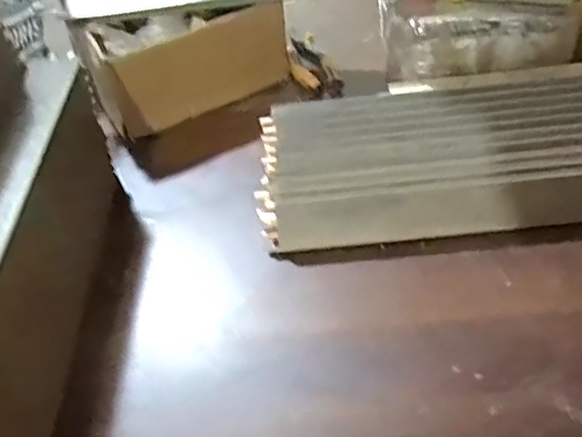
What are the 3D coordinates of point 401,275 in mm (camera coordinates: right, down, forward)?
(112, 57, 632)

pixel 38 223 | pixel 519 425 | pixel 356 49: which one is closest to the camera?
pixel 519 425

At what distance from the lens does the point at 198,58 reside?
0.821m

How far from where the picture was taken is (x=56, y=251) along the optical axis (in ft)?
2.042

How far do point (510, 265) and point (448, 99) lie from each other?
9.22 inches

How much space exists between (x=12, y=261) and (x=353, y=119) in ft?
1.319

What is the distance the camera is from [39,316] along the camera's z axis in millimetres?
607

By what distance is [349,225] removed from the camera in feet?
2.176

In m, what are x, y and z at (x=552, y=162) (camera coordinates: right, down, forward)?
(0.286, -0.061, 0.679)

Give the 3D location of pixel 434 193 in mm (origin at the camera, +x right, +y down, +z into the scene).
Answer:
(152, -26, 657)

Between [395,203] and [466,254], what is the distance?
89 mm

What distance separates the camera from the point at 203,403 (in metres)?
0.566

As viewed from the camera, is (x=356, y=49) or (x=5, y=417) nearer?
(x=5, y=417)

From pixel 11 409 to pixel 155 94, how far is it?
0.417m

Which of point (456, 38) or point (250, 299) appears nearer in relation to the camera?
point (250, 299)

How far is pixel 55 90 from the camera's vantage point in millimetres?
610

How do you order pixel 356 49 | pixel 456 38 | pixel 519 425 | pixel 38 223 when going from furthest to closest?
pixel 356 49
pixel 456 38
pixel 38 223
pixel 519 425

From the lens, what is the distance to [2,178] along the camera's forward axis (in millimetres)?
529

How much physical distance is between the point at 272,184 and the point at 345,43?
13.54 inches

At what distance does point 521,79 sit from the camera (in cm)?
78.0

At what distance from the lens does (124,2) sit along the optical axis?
885mm

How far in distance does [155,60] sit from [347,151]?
0.280 meters

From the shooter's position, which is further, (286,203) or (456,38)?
(456,38)
